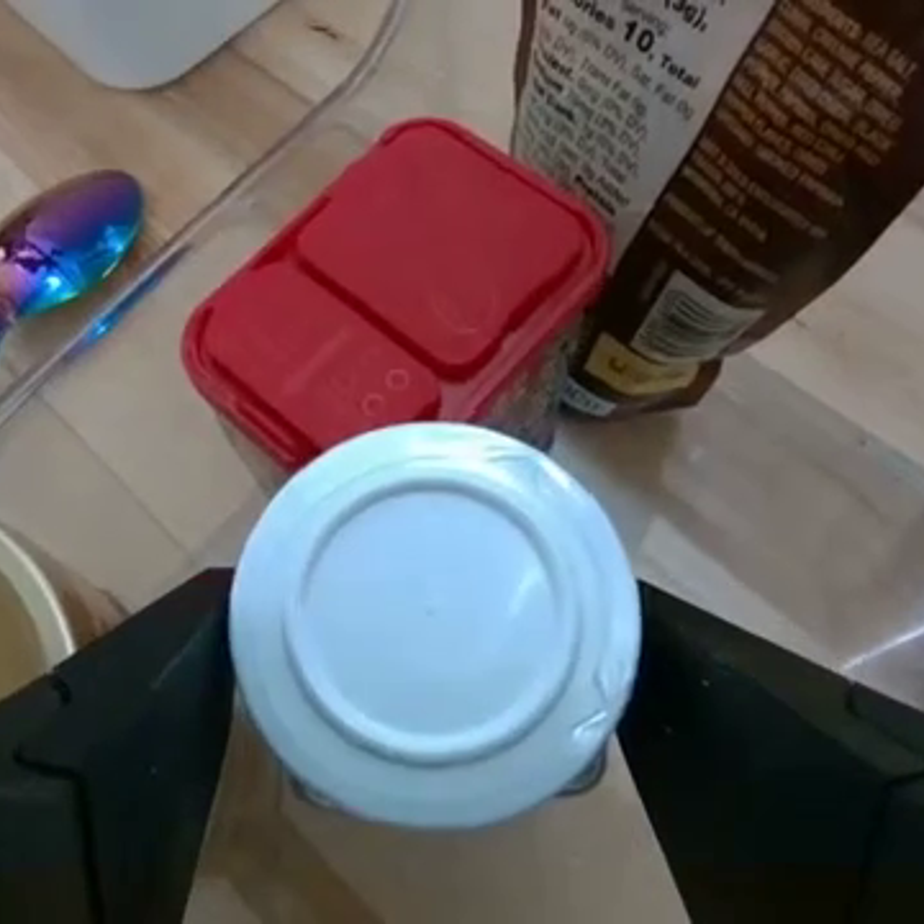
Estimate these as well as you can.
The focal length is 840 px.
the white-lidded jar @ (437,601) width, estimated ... 1.7 in
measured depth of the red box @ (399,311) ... 5.2 in
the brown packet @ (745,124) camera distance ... 5.2 in
